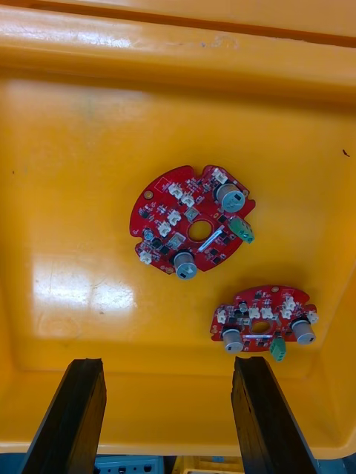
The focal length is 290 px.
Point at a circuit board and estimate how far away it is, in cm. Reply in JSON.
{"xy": [163, 216], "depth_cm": 21.0}
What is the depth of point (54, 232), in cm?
22.7
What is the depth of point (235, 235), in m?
0.228
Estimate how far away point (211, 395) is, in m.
0.289
